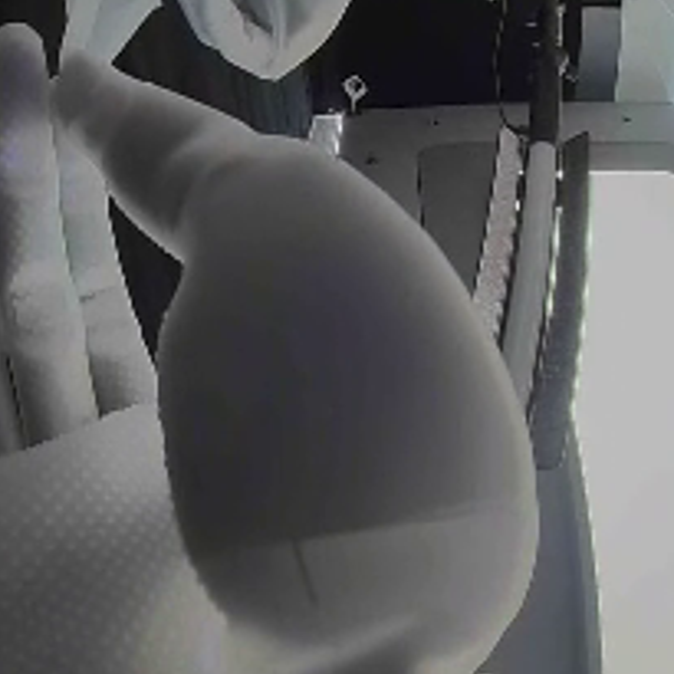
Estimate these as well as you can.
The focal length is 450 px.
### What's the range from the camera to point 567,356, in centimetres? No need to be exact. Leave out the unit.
49

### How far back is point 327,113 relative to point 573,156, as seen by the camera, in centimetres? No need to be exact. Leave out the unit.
269

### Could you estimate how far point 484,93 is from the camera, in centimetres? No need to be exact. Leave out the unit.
302

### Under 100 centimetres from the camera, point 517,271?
Yes.

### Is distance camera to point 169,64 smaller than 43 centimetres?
No.

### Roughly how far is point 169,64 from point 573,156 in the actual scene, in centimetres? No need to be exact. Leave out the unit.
98

